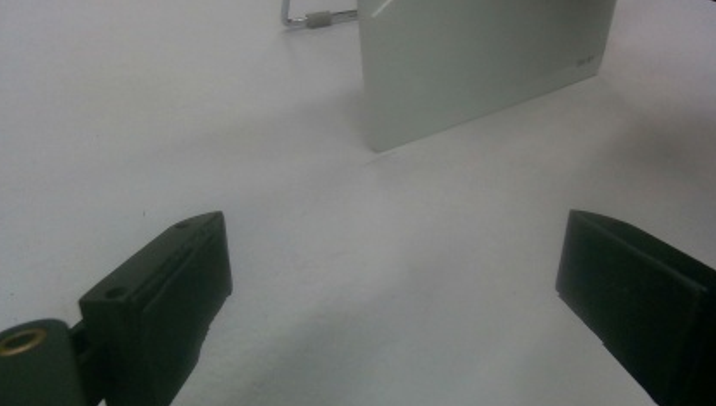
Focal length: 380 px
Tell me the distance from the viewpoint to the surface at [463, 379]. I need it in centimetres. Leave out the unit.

13.5

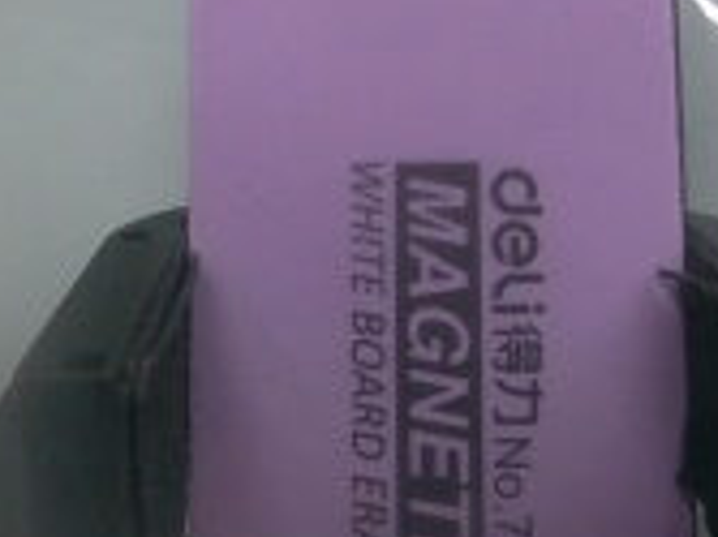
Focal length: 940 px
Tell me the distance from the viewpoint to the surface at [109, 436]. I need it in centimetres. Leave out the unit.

7.0

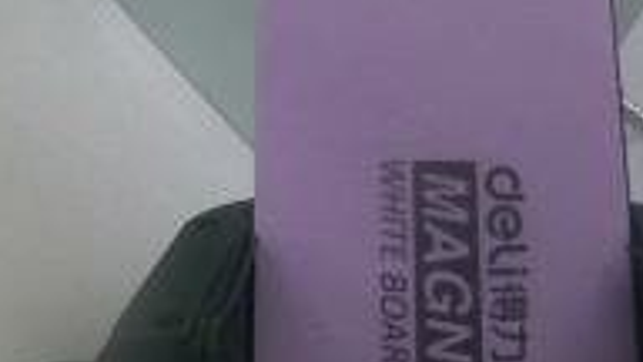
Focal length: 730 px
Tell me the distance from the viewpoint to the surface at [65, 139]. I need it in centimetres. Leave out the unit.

26.5

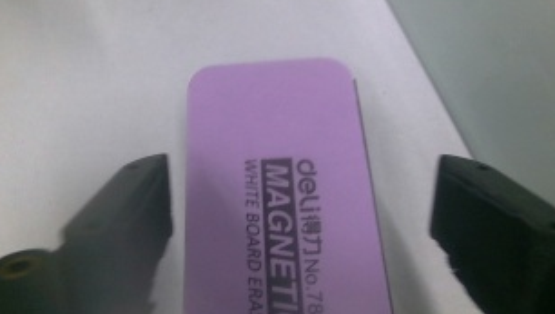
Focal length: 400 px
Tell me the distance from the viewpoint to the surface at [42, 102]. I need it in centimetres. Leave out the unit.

15.0

